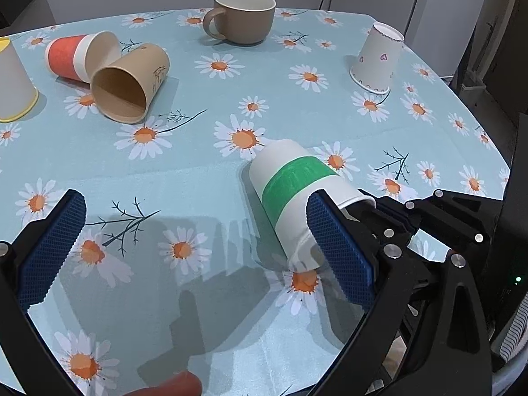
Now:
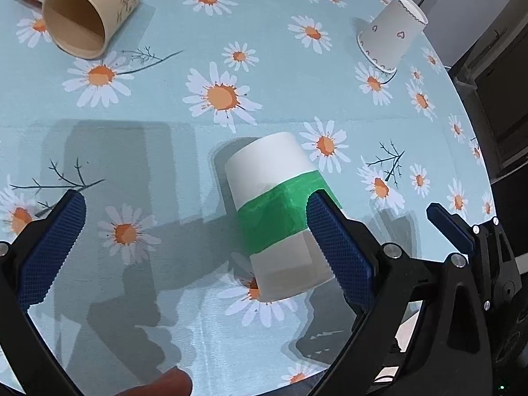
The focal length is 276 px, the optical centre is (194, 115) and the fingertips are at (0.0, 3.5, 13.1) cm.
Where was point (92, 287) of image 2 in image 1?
[156, 296]
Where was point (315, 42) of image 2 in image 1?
[313, 84]
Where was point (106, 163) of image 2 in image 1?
[159, 199]
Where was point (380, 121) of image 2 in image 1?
[381, 134]
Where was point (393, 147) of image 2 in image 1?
[397, 152]
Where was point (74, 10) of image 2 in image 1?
[118, 85]
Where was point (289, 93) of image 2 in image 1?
[298, 127]
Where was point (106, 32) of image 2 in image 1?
[147, 101]
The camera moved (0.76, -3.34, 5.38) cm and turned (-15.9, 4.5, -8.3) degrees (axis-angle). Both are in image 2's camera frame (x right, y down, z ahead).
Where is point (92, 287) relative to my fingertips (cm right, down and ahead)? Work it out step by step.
In image 1: (156, 296)
Lens distortion: significant, but it mostly cancels in the depth
With the camera's turn undone = (156, 296) rotated by (15.9, -4.5, 8.3) degrees = (122, 196)
Shift in y = 196 − 287 = -91 px
Pixels from centre = 196 − 115 = 81 px
Depth = (focal length × move down − pixels from centre × move ahead) / shift = (276 × (-3.34) − 81 × 5.38) / (-91) = (-921.84 − 435.78) / (-91) = -1357.62 / (-91) = 14.9 cm
Right of the camera ≈ -6.8 cm
Down from the camera ≈ 11.5 cm
From the fingertips = (right, down, depth) − fingertips = (-6.8, 11.5, 14.9) − (0.0, 3.5, 13.1) = (-6.8, 8.0, 1.8) cm
Between the fingers? no
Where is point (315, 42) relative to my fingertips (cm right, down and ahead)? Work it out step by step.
In image 1: (313, 84)
Lens distortion: too large to triangulate
Estimated depth ≈ 29.3 cm
Right of the camera ≈ 14.1 cm
Down from the camera ≈ -8.4 cm
From the fingertips = (right, down, depth) − fingertips = (14.1, -8.4, 29.3) − (0.0, 3.5, 13.1) = (14.1, -11.9, 16.2) cm
Between the fingers? no
